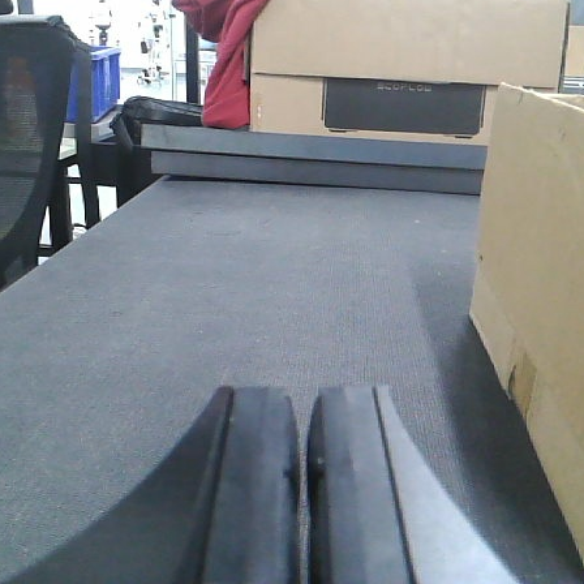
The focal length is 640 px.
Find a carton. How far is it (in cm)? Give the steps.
Position in the image: (404, 65)
Opposite edges: (250, 58), (560, 72)
Size in pixels = √((560 − 250)² + (72 − 58)²) = 310 px
Real size ≈ 45.6 cm
Distance = focal length × real size ÷ size in pixels = 640 × 45.6 ÷ 310 = 94.1 cm
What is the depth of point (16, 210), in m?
1.067
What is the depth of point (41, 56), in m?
1.044
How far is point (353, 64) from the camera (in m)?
0.950
